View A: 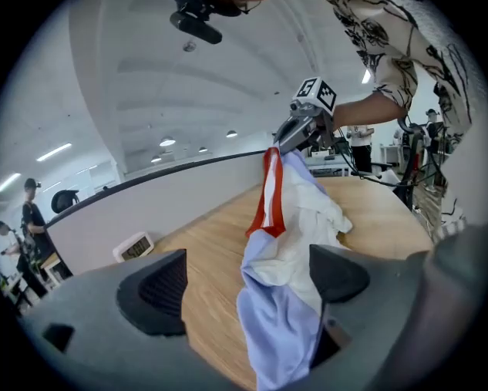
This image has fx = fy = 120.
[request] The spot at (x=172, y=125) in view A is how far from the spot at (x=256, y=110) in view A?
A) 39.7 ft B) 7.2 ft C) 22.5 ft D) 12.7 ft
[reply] D
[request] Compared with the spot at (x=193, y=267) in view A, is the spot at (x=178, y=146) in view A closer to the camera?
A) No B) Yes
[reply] A
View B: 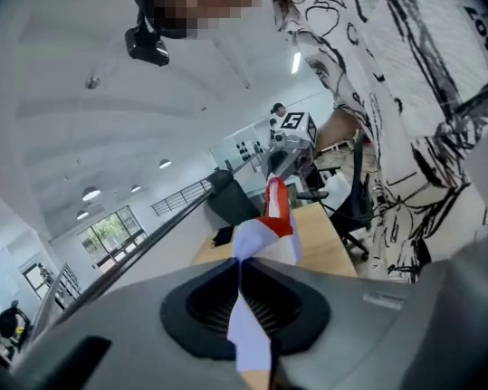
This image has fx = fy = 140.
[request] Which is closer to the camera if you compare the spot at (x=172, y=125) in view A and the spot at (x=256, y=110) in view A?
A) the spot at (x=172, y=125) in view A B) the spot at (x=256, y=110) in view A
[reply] A
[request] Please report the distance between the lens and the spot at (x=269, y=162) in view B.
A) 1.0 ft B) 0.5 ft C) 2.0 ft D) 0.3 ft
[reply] A
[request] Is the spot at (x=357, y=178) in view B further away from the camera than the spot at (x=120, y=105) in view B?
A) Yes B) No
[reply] B
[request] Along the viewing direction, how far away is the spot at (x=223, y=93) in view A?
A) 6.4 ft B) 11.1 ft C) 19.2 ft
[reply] B
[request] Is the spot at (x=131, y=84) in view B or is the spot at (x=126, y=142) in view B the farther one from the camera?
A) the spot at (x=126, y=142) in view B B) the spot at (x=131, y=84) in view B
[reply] A
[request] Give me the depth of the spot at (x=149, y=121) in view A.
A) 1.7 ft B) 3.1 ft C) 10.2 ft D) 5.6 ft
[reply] C
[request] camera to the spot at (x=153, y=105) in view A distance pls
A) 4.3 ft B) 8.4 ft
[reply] B
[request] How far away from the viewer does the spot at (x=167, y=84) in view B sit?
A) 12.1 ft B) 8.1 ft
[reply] B
